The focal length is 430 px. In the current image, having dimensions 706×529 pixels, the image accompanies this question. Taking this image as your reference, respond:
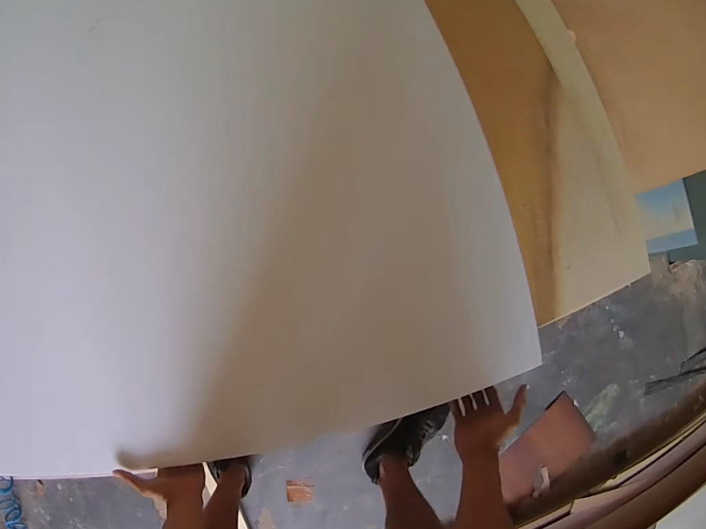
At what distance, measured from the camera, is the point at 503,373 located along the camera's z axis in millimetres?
612

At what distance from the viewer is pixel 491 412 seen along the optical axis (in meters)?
0.630

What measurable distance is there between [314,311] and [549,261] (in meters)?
0.379

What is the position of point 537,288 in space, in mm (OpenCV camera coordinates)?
(290, 38, 617)

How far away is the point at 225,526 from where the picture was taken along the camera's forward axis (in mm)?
664

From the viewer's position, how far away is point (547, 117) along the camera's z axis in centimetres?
61.1

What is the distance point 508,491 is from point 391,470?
40.5cm

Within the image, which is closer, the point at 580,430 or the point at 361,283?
the point at 361,283

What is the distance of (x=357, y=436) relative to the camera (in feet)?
3.001

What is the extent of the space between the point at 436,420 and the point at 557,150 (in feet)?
2.008

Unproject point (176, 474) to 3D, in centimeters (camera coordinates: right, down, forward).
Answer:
(-26.7, 34.4, 57.6)

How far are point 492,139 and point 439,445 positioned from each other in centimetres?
68.3

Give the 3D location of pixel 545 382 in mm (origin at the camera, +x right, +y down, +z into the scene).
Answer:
(486, 288, 946)

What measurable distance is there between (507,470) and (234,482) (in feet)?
2.187

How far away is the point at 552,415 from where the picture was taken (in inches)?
37.29

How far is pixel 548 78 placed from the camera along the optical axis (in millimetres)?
615

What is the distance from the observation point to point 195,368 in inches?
25.14

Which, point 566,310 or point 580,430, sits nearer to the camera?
point 566,310

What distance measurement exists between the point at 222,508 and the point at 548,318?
0.684m

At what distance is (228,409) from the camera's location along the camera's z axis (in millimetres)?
646
